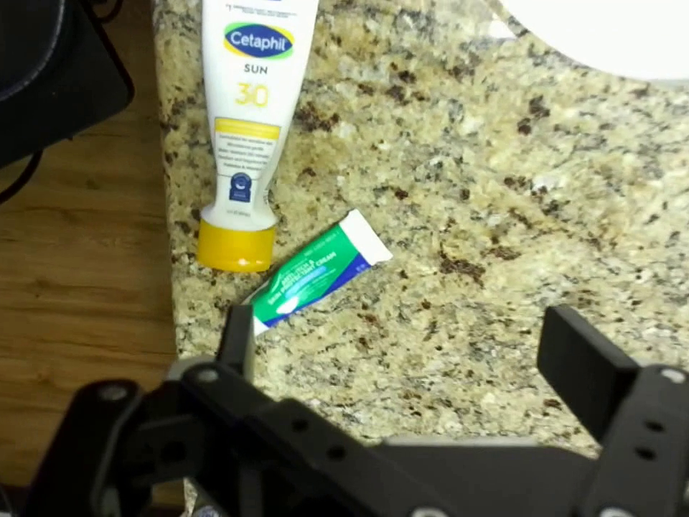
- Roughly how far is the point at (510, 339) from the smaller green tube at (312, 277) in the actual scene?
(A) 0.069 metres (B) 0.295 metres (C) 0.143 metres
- C
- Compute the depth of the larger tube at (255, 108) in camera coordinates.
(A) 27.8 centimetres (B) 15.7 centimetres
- A
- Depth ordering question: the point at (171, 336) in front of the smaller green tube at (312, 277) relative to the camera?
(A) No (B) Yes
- A
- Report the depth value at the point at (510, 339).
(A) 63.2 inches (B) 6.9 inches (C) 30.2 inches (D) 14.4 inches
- D
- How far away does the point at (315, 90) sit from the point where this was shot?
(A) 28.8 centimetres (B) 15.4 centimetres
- A
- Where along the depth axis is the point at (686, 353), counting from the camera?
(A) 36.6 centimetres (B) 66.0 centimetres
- A
